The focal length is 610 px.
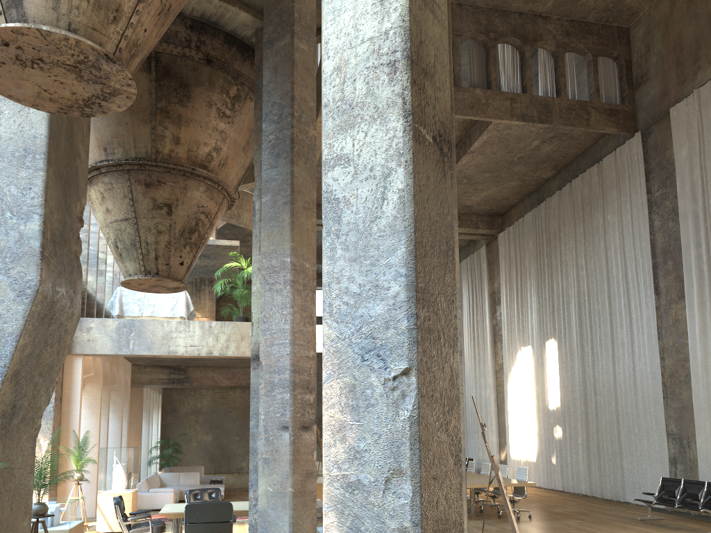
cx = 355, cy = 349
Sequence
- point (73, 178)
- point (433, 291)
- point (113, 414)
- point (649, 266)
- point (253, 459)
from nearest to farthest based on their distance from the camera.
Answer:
point (433, 291), point (73, 178), point (253, 459), point (649, 266), point (113, 414)

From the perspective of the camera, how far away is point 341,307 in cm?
183

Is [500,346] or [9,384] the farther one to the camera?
[500,346]

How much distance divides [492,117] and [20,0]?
40.9 ft

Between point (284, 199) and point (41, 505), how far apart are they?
4092 millimetres

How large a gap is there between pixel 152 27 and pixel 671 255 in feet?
42.2

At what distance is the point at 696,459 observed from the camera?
12553 mm

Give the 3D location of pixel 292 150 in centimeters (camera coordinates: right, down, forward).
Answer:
(-48, -153, 470)

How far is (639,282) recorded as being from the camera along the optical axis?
14207 millimetres

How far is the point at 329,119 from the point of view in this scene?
1.94m

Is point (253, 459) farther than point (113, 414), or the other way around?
point (113, 414)

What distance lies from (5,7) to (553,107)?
13544 millimetres

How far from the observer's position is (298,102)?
15.8 feet

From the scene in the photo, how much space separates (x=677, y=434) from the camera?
13.1m

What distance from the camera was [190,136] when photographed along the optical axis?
7.15 metres

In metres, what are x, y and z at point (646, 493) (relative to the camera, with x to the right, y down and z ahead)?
(5.80, 2.88, 12.14)

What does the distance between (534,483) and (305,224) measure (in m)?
9.00

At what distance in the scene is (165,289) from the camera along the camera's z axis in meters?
8.01

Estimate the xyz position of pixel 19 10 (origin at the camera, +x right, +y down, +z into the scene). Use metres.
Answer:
(-1.59, -1.60, 2.88)

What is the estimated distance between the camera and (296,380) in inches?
177

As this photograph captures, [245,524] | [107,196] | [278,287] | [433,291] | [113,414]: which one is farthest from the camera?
[113,414]

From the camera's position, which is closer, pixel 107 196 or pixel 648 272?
pixel 107 196

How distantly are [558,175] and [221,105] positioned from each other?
13396mm
